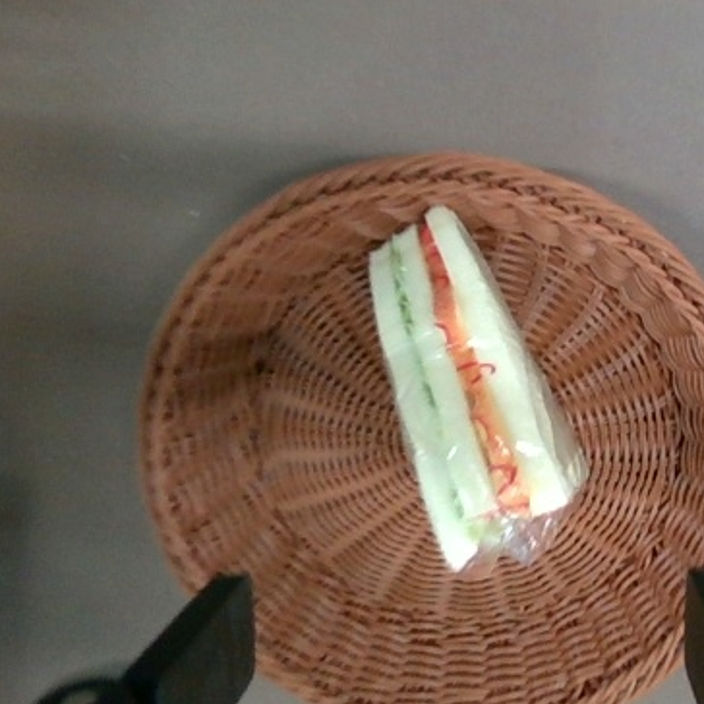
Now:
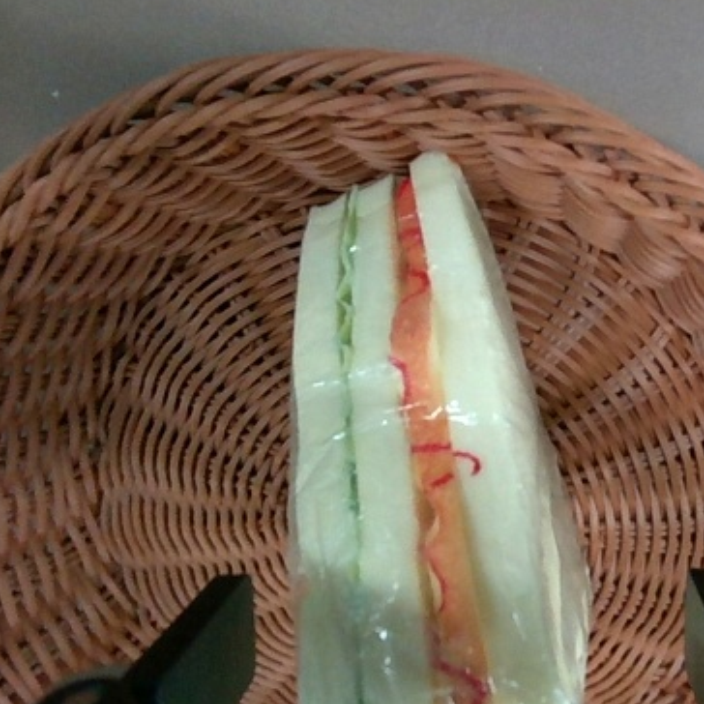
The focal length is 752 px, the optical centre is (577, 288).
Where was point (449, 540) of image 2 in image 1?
[485, 405]
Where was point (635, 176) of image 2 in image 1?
[554, 199]
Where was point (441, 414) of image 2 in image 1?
[469, 346]
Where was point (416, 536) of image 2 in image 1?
[468, 409]
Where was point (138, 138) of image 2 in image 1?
[269, 230]
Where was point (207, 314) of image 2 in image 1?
[313, 332]
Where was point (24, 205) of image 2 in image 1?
[210, 281]
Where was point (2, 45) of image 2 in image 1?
[158, 189]
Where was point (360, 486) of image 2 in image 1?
[433, 392]
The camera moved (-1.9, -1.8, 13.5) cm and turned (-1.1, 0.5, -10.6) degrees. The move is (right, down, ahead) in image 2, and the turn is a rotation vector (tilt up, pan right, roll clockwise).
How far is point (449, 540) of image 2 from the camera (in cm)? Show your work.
Same point in image 1: (485, 405)
Lens distortion: small
Without the rotation = (485, 405) rotated by (1.1, -0.5, 10.6) degrees = (460, 371)
Disparity in y = 371 - 540 = -169 px
Pixels from centre = 371 - 288 = 83 px
Depth = (focal length × move down - pixels from centre × move ahead) / disparity = (752 × (-1.8) - 83 × 13.5) / (-169) = (-1353.6 - 1120.5) / (-169) = -2474.1 / (-169) = 14.6 cm
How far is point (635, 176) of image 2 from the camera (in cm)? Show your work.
Same point in image 1: (554, 199)
Lens distortion: small
Without the rotation = (554, 199) rotated by (1.1, -0.5, 10.6) degrees = (566, 181)
Disparity in x = 566 - 635 = -69 px
Pixels from centre = 566 - 577 = -11 px
Depth = (focal length × move right - pixels from centre × move ahead) / disparity = (752 × (-1.9) - (-11) × 13.5) / (-69) = (-1428.8 - (-148.5)) / (-69) = -1280.3 / (-69) = 18.6 cm
